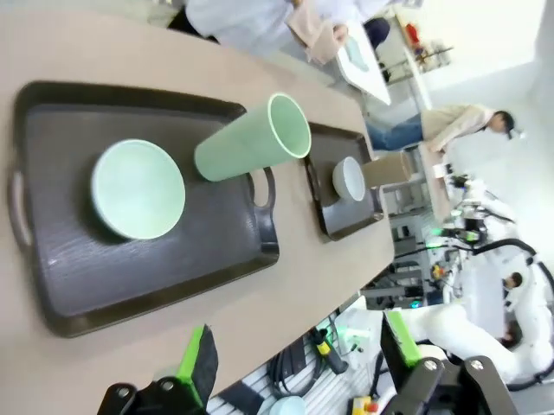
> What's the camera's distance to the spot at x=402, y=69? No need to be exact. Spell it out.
Three hundred thirty-four centimetres
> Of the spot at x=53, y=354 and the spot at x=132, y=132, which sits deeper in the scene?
The spot at x=132, y=132
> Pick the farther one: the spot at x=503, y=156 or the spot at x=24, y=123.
The spot at x=503, y=156
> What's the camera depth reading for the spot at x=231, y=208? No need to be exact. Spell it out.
Fifty-eight centimetres
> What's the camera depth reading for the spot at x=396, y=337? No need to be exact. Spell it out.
Eleven centimetres
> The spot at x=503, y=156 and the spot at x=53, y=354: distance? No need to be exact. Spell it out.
Four hundred sixty-one centimetres
